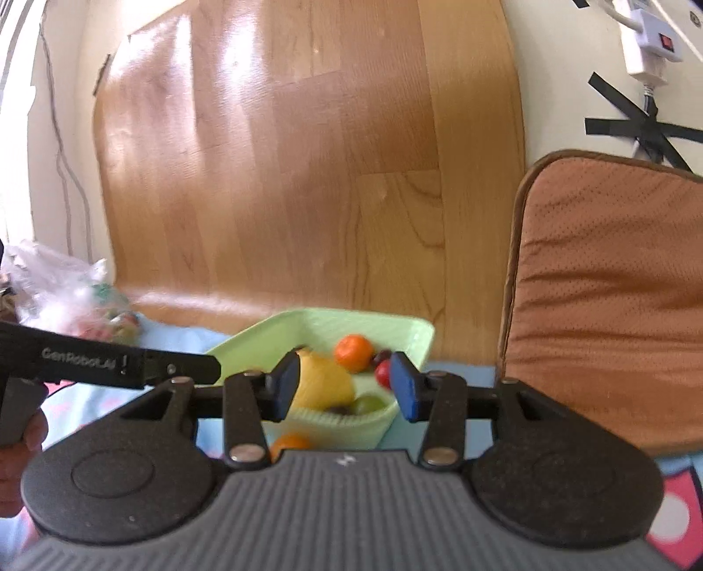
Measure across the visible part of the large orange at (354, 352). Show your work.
Actual span ~ 3.6 cm
Endpoints: (339, 341), (369, 363)
Span in the image = sqrt((369 - 339)**2 + (363 - 341)**2) = 37 px
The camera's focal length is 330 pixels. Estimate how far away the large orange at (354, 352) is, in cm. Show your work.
Depth = focal length * actual span / span in the image = 330 * 3.6 / 37 = 32.1 cm
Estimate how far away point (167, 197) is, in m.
0.47
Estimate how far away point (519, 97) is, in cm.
23.5
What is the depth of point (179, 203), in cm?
45.8
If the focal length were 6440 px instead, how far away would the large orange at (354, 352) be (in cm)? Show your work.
Depth = focal length * actual span / span in the image = 6440 * 3.6 / 37 = 626.6 cm
